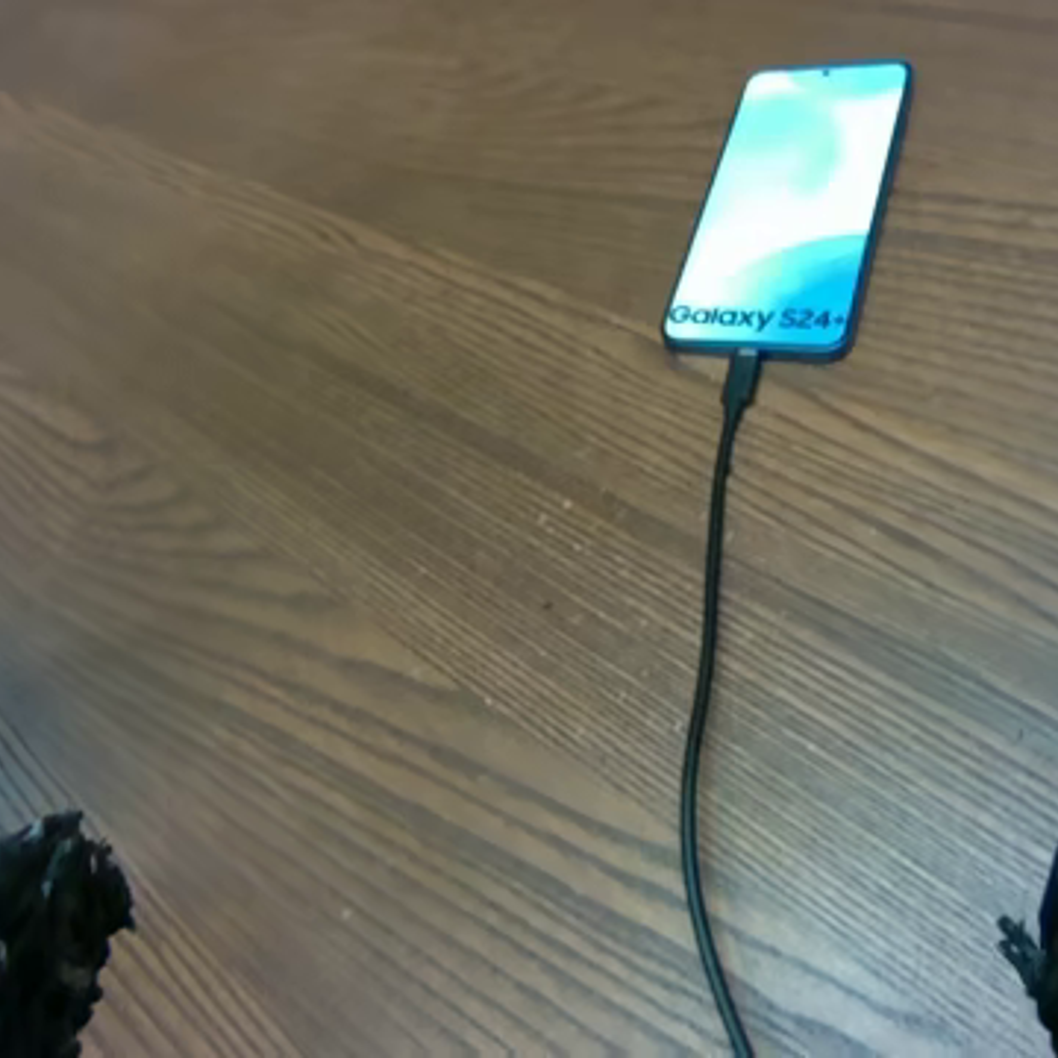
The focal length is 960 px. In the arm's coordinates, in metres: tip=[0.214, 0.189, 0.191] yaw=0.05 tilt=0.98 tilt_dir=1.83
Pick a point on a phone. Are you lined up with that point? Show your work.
Phone: pixel (774, 277)
Where the gripper would land if it went straight down: (798, 997)
Gap right in the image ≈ 0.018 m (measured in the arm's xy plane; from this camera angle, the point appears left of the landing spot)
Gap up in the image ≈ 0.255 m
Image right, in the arm's axes = (cos(yaw), sin(yaw)) = (cos(0.05), sin(0.05)) = (0.999, 0.050)
Image up, in the arm's axes = (-sin(yaw), cos(yaw)) = (-0.050, 0.999)
Move = gap right × image right + gap up × image up = 0.018 × (0.999, 0.050) + 0.255 × (-0.050, 0.999) = (0.005, 0.256) m
New position = tip + move = (0.214, 0.189) + (0.005, 0.256) = (0.219, 0.445) m
Distance to move = √(0.005² + 0.256²) = 0.256 m
Lined up (within 0.02 m)? 0.256 ≥ 0.02, so no
